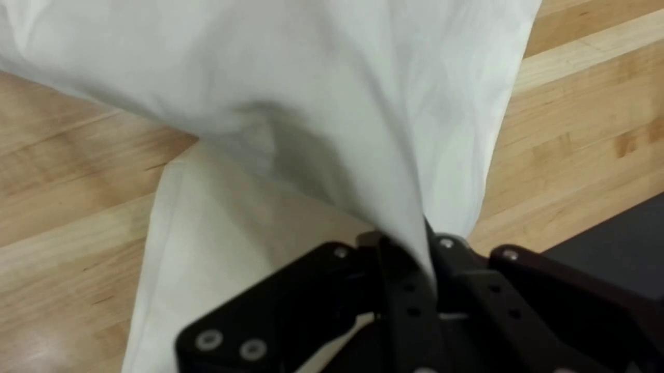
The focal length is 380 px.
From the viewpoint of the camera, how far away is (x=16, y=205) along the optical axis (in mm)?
209

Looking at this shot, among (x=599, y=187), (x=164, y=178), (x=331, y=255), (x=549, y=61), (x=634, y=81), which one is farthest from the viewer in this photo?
(x=599, y=187)

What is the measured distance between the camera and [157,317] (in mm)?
254

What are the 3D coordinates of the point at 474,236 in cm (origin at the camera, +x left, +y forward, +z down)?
(-12.9, 34.3, 4.5)

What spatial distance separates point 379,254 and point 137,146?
0.552 ft

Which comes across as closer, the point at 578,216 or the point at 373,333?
the point at 373,333

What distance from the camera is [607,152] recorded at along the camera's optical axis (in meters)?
0.363

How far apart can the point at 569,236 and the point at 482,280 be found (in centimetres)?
35.5

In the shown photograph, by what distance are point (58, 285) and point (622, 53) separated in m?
0.458

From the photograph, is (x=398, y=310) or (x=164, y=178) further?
(x=164, y=178)

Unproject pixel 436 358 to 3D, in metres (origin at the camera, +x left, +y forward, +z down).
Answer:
(-0.019, 0.071, 0.032)

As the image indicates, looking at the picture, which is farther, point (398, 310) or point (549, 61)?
point (549, 61)

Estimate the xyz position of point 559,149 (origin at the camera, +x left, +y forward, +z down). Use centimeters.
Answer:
(-20.3, 34.0, -3.3)

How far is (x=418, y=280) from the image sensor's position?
9.8cm

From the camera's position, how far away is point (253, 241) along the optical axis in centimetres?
23.8

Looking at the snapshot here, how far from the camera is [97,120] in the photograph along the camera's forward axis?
0.683ft

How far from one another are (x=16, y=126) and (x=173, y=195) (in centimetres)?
8.4

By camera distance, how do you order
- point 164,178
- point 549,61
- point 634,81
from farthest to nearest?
point 634,81, point 549,61, point 164,178

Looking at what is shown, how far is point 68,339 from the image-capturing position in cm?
24.6

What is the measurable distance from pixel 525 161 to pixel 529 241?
8.8 cm

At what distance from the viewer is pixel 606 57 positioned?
32.0 cm

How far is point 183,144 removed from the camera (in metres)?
0.228

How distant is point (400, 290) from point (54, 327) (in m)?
0.249
